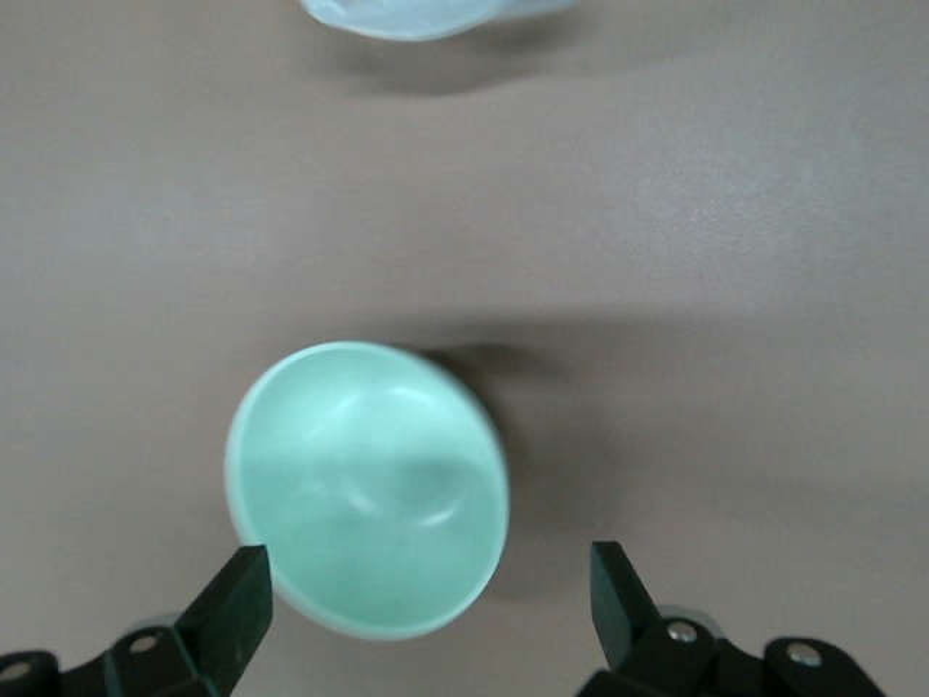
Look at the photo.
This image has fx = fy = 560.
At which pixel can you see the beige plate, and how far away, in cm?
Not in view.
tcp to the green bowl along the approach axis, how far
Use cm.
About 13.1 cm.
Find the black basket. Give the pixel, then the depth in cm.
No black basket in this image.
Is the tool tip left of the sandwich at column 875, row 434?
Not in frame.
